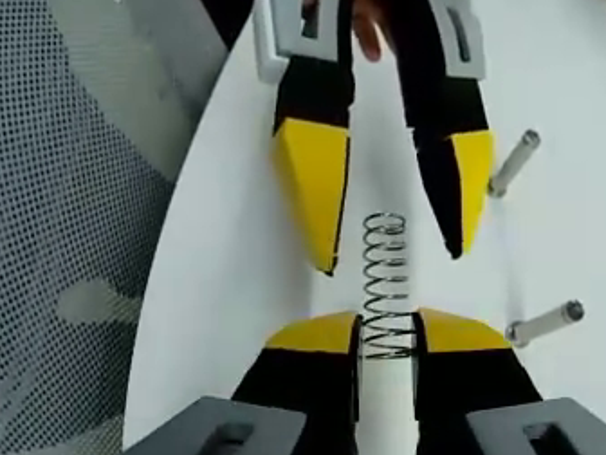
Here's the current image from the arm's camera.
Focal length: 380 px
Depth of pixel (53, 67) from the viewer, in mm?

About 166 millimeters

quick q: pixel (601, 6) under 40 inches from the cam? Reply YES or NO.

YES

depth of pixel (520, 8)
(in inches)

About 13.8 inches

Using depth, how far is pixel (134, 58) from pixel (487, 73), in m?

About 0.290 meters

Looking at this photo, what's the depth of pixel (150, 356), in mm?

About 189 millimeters

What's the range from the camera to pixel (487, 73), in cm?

About 29.0 centimeters

